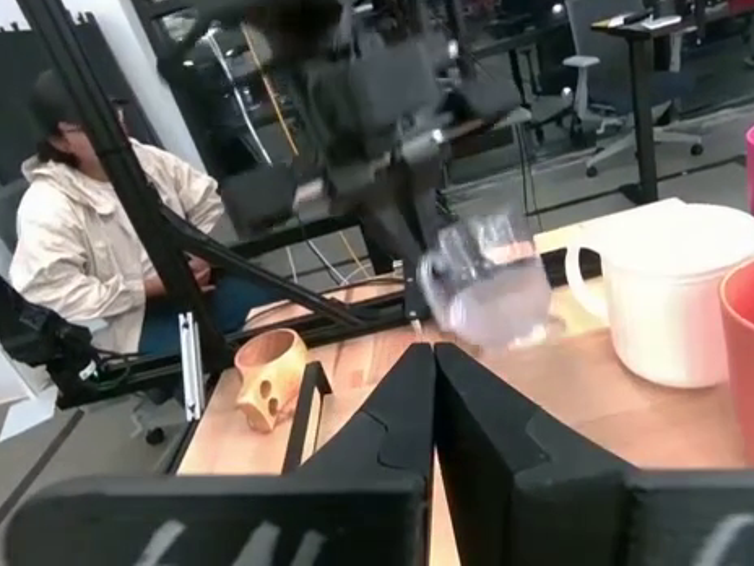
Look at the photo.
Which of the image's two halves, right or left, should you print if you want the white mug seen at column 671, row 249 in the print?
Right
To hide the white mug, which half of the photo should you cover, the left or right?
Right
